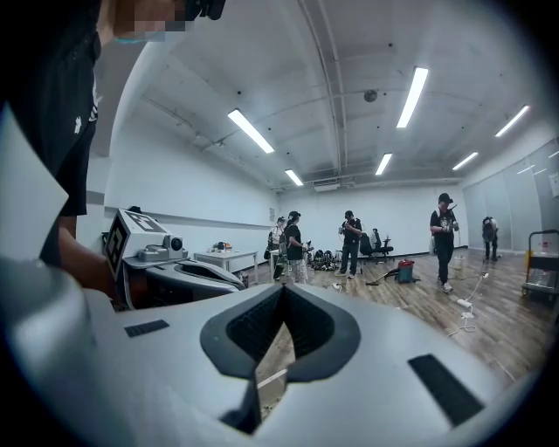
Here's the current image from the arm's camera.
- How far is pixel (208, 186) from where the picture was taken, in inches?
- About 107.4 in
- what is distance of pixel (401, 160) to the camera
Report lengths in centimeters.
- About 357.2 cm
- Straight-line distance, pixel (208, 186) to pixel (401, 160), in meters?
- About 6.129 m
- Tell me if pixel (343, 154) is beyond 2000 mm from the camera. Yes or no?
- Yes
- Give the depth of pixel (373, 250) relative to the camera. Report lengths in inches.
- About 151.9 in
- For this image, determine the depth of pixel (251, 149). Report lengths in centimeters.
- About 313.6 cm
